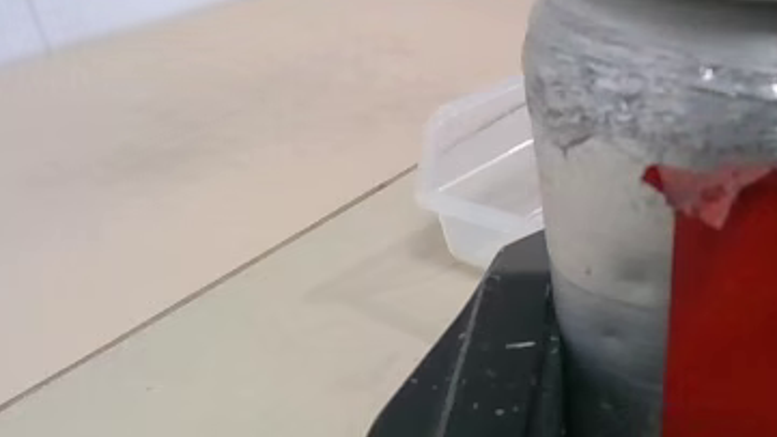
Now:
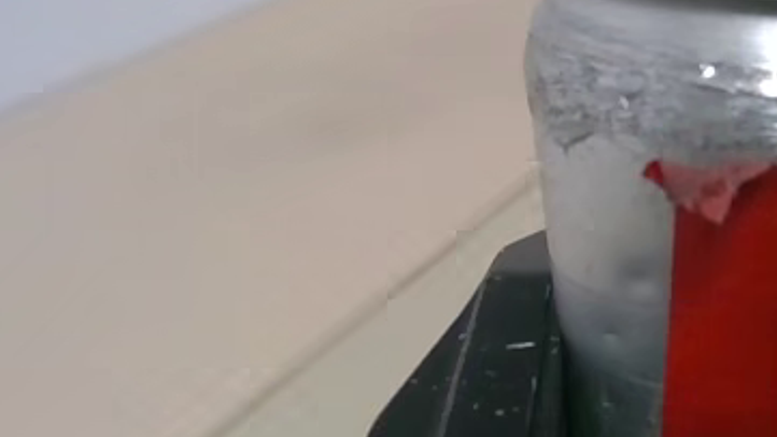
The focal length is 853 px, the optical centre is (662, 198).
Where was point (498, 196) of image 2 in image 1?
[276, 239]
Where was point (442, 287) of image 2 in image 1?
[204, 320]
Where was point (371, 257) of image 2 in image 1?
[133, 291]
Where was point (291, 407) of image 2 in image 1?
[16, 430]
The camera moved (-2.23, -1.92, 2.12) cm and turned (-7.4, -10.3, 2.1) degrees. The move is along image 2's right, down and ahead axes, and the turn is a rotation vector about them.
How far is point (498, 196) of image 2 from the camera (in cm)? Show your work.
In image 1: (276, 239)
Lens distortion: small
Corrected for the turn = (276, 239) rotated by (7.4, 10.3, -2.1) degrees = (448, 140)
Parallax in y = 140 − 196 = -56 px
Pixels from centre = 140 − 198 = -58 px
Depth = (focal length × move down − pixels from centre × move ahead) ÷ parallax = (853 × (-1.92) − (-58) × 2.12) ÷ (-56) = (-1637.76 − (-122.96)) ÷ (-56) = -1514.8 ÷ (-56) = 27.1 cm
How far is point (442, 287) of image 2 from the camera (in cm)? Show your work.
In image 1: (204, 320)
Lens distortion: small
Corrected for the turn = (204, 320) rotated by (7.4, 10.3, -2.1) degrees = (392, 217)
Parallax in y = 217 − 287 = -70 px
Pixels from centre = 217 − 198 = 19 px
Depth = (focal length × move down − pixels from centre × move ahead) ÷ parallax = (853 × (-1.92) − 19 × 2.12) ÷ (-70) = (-1637.76 − 40.28) ÷ (-70) = -1678.04 ÷ (-70) = 24.0 cm
